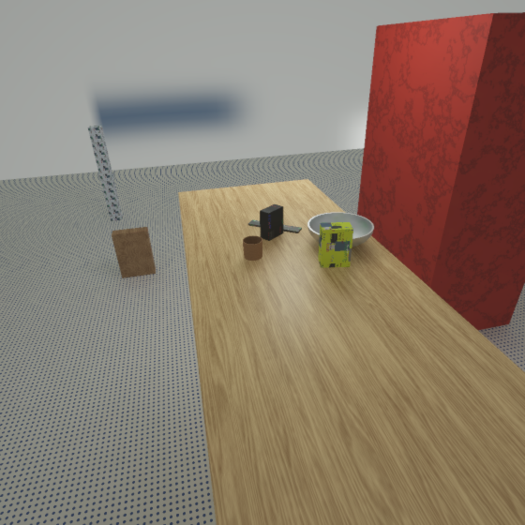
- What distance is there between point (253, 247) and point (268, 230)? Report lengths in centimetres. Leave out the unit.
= 11.6
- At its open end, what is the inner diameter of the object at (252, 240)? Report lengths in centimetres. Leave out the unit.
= 4.7
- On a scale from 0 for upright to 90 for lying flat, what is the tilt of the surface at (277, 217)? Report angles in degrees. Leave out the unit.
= 0
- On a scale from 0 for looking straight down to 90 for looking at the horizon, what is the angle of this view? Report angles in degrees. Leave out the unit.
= 60
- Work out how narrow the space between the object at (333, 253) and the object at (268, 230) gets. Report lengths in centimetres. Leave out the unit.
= 16.4
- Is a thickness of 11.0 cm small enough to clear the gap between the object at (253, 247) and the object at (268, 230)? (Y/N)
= N
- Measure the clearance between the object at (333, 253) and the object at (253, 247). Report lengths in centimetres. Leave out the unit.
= 14.1
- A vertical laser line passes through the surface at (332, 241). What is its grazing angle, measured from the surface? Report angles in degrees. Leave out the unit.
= 0
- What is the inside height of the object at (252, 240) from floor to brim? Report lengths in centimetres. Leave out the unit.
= 4.4
